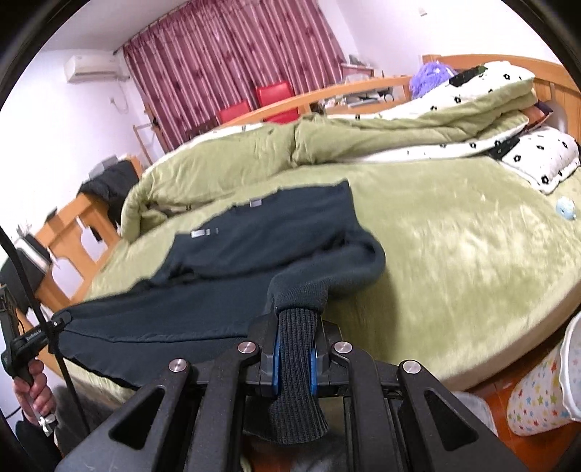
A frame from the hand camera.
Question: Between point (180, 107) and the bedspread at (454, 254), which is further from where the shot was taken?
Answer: Point (180, 107)

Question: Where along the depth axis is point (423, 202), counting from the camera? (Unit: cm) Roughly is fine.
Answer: About 40 centimetres

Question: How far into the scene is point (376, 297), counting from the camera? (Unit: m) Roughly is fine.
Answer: About 0.28 metres

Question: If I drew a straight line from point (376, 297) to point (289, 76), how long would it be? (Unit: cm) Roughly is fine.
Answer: About 255 centimetres

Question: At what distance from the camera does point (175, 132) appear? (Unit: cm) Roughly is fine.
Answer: About 217 centimetres

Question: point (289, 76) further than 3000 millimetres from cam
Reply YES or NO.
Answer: NO

